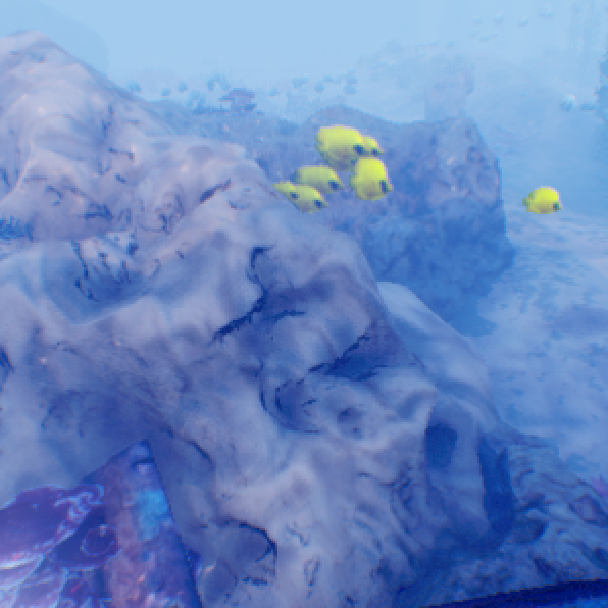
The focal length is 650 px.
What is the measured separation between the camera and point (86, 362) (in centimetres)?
751

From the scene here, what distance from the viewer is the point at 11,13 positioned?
3968 centimetres

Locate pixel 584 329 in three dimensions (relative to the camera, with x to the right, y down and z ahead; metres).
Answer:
(5.37, 0.52, 12.80)

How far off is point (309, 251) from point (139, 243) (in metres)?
2.56

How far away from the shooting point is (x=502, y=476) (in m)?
8.23

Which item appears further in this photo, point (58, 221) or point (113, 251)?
point (58, 221)

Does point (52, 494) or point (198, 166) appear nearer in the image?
point (52, 494)

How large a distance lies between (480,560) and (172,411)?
3524mm

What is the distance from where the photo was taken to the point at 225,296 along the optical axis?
7482 mm

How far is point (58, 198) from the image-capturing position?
396 inches

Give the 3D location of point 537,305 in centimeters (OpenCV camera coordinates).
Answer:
(459, 5, 1316)

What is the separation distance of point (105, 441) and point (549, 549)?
5.00 metres

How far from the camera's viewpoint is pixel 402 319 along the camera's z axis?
1033cm

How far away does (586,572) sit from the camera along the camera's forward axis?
5989 mm

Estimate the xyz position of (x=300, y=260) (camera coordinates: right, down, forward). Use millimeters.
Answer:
(-56, -508, 7872)

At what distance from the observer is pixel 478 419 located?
937 centimetres

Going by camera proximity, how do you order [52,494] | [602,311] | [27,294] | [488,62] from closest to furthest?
[52,494] → [27,294] → [602,311] → [488,62]

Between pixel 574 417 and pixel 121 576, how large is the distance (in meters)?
8.71

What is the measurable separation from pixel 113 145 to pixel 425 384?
6334 millimetres

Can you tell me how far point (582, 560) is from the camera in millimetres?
6056

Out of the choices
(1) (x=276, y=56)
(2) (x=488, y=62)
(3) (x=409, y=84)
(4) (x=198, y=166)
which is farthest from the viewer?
(1) (x=276, y=56)

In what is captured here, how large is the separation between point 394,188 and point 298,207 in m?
4.60
